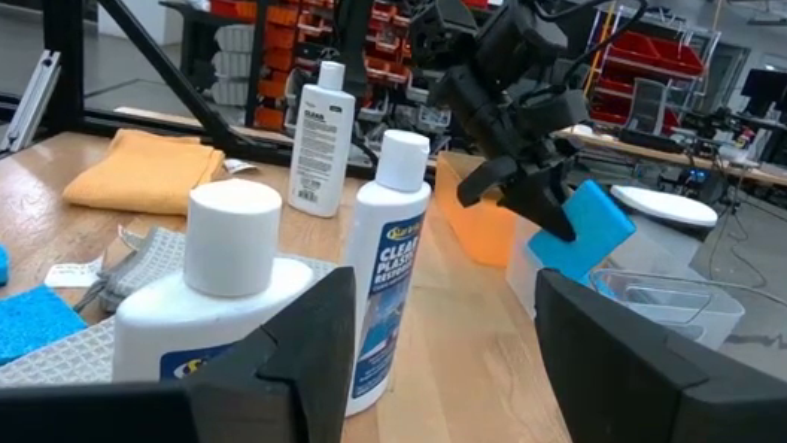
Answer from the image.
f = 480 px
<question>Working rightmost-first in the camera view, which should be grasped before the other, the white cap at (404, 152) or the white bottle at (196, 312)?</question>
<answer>The white cap</answer>
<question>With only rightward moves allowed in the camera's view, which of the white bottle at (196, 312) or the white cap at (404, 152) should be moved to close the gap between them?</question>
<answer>The white bottle</answer>
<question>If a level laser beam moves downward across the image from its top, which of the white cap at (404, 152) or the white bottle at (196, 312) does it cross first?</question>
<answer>The white cap</answer>
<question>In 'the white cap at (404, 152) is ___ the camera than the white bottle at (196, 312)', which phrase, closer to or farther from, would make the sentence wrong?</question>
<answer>Closer to</answer>
